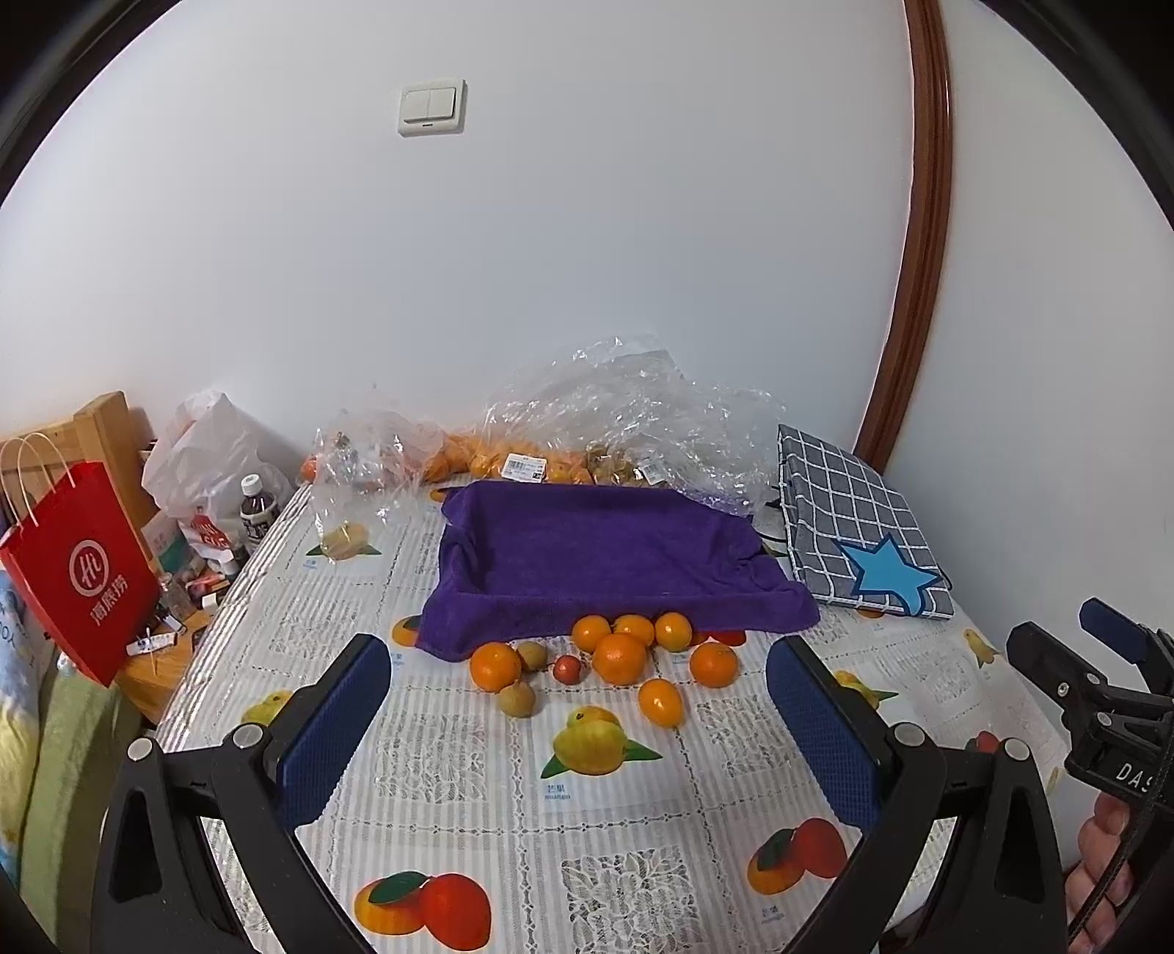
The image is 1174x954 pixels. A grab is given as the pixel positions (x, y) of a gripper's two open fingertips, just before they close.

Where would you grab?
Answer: [[623, 696], [694, 721]]

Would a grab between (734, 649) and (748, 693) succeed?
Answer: No

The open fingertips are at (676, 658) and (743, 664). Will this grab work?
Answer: Yes

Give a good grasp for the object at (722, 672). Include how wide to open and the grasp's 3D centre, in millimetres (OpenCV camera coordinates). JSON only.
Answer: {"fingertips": [[681, 671], [741, 672]], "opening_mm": 55, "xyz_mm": [112, 139, 355]}

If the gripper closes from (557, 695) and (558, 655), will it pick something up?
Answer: Yes

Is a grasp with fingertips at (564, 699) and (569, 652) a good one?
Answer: Yes

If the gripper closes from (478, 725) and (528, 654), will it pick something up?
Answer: No

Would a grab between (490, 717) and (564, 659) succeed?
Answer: No

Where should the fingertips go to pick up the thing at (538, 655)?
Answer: [[459, 666], [535, 682]]

